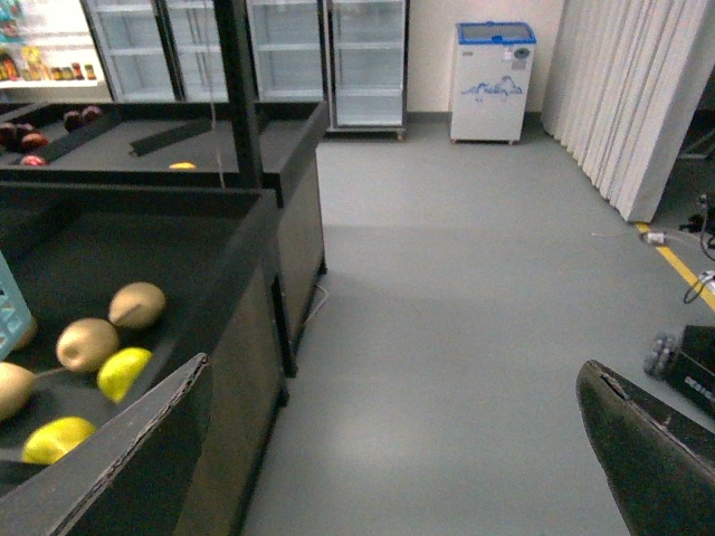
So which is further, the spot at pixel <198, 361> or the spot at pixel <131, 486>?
The spot at pixel <198, 361>.

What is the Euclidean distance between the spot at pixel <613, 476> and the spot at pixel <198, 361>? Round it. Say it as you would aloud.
Nine centimetres.

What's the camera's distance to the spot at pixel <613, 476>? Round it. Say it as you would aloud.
Nine centimetres.

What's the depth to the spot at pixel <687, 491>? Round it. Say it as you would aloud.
Seven centimetres.

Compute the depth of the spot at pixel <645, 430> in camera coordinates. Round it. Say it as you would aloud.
Eight centimetres.

